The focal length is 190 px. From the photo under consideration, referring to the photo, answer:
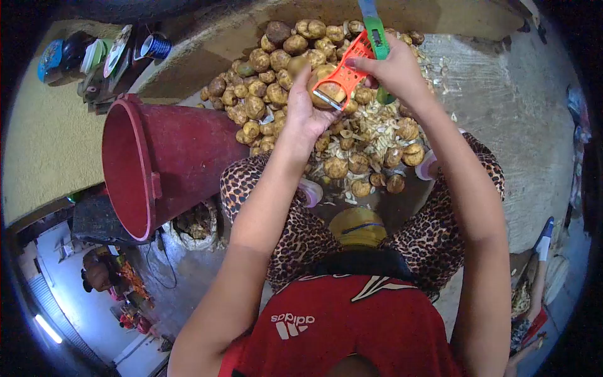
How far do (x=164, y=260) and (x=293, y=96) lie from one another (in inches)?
66.69

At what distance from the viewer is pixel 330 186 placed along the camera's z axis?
2.494ft

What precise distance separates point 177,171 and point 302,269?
40.0 centimetres

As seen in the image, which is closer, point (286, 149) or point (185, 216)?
point (286, 149)

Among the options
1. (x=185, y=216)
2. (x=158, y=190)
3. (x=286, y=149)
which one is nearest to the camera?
(x=286, y=149)

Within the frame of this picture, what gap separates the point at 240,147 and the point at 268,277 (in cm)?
53.6

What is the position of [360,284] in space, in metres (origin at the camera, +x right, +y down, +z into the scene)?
(0.084, 0.136, 0.240)

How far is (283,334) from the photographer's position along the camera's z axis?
160 millimetres

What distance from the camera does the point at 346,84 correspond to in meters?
0.249

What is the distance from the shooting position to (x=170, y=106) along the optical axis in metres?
0.459

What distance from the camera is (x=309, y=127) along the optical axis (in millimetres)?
282

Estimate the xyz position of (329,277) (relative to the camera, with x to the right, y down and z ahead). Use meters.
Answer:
(0.043, 0.135, 0.266)

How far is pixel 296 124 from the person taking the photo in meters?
0.275

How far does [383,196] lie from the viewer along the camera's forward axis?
2.387ft

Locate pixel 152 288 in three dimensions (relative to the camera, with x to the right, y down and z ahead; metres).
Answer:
(-1.676, 1.149, 1.496)

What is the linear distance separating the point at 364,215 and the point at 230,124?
629 millimetres

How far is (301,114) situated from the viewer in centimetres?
27.2

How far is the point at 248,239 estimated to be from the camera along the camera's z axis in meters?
0.283

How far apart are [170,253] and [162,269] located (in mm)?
360

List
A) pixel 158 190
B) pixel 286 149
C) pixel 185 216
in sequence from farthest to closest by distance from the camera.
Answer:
1. pixel 185 216
2. pixel 158 190
3. pixel 286 149

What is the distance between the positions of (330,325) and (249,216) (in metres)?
0.192
